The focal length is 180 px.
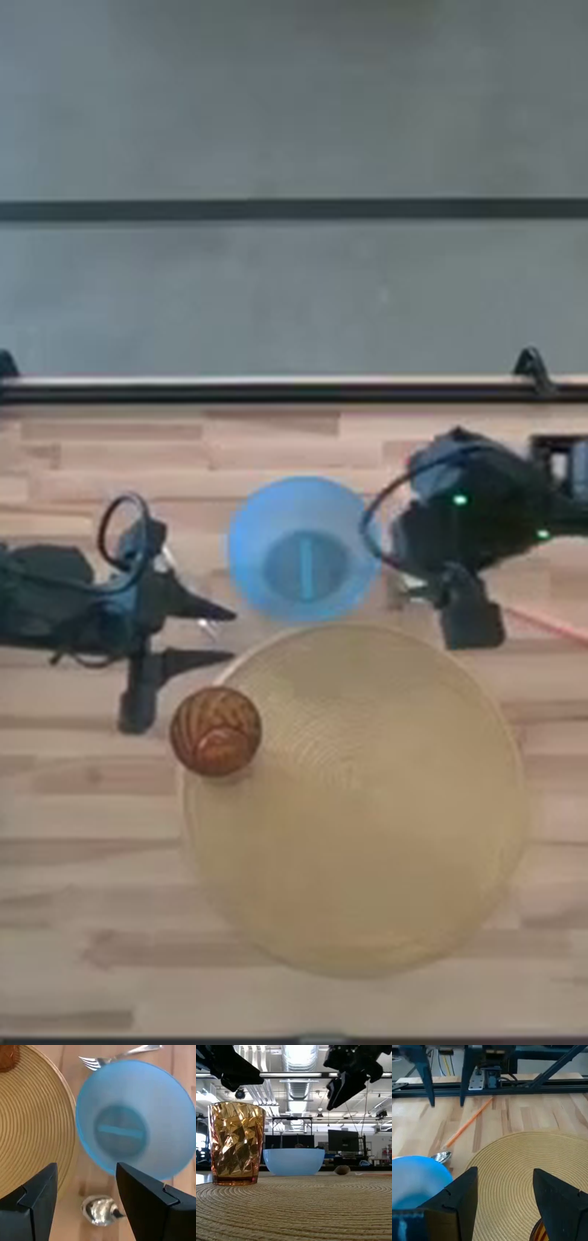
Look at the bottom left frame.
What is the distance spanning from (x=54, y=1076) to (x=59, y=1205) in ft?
0.677

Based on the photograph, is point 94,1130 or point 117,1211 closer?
point 117,1211

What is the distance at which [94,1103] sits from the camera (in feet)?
0.923

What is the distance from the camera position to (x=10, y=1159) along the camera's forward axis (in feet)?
0.801

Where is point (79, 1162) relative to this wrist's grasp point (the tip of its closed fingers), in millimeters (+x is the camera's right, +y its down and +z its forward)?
(-24, 12, 164)

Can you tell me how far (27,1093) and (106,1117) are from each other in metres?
0.135

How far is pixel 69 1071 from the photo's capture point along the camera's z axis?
30.4cm

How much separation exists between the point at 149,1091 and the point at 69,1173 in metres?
0.181

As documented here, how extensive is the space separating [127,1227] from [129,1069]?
23.4 centimetres

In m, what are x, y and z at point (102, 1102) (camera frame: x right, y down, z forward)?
(0.007, -0.067, 0.297)

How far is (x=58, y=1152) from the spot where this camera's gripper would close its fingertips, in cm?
16.5

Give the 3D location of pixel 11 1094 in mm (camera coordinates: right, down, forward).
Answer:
(-137, -77, 266)

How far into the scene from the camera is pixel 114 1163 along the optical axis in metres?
0.285

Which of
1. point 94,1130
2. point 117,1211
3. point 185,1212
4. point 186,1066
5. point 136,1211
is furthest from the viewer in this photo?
point 186,1066

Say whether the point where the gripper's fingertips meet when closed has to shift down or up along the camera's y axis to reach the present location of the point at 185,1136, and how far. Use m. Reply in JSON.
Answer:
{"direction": "up", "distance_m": 0.027}

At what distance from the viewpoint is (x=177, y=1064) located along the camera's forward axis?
370 mm

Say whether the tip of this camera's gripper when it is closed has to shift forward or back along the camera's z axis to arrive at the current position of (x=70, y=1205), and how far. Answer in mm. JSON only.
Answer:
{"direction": "forward", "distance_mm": 146}

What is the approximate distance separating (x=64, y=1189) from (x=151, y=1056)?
29.7cm

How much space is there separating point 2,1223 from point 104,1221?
9.34 inches

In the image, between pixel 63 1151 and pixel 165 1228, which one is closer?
pixel 165 1228

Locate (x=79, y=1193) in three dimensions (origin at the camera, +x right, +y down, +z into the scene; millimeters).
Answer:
(-28, 75, 262)

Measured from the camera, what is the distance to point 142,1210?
0.266 feet

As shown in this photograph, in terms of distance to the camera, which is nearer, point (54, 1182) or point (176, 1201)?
point (176, 1201)

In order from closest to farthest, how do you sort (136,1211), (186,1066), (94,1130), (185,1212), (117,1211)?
1. (185,1212)
2. (136,1211)
3. (117,1211)
4. (94,1130)
5. (186,1066)

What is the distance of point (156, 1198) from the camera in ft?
0.232

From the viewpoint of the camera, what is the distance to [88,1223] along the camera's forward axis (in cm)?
25.7

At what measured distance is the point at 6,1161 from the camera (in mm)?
242
